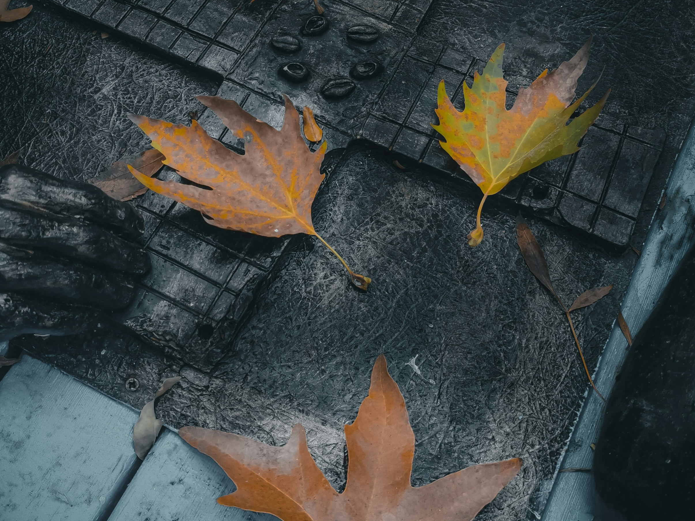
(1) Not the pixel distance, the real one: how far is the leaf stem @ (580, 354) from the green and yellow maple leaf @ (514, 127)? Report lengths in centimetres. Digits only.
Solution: 14
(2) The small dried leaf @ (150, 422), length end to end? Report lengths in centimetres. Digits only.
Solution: 5
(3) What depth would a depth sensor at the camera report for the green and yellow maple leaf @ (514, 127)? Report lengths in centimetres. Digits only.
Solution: 49
